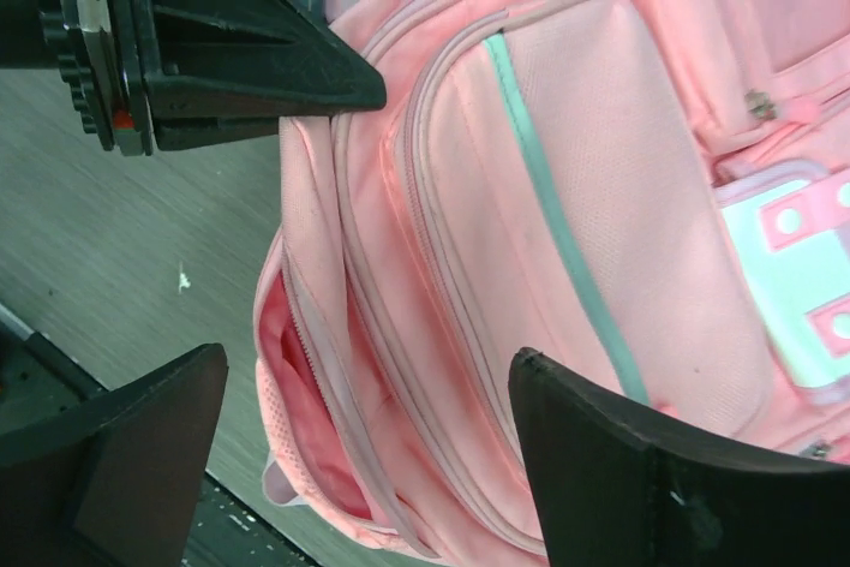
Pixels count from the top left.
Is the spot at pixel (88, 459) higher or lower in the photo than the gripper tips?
Lower

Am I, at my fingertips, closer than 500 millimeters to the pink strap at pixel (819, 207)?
Yes

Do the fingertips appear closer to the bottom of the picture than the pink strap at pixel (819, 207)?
Yes

